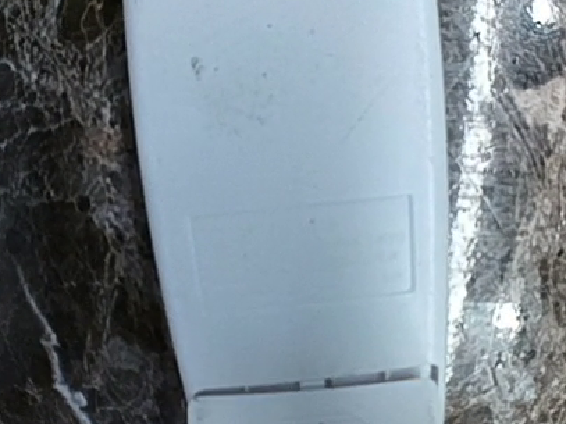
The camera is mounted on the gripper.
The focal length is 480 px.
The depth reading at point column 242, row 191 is 7.8 cm.
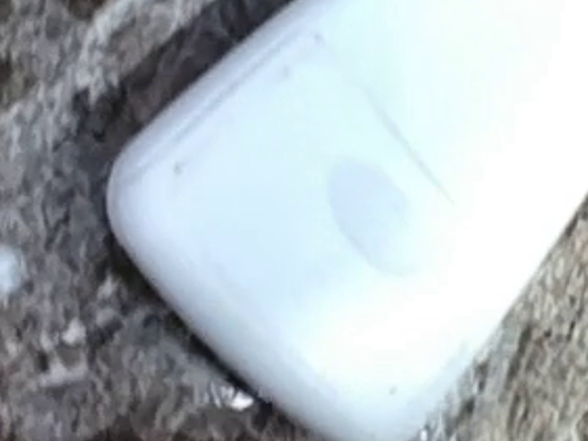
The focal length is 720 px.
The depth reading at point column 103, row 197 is 9.3 cm.
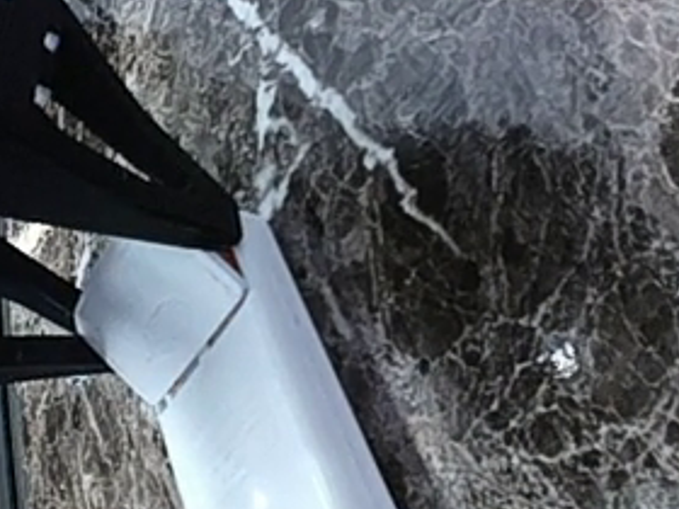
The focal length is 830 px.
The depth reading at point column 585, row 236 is 14.2 cm.
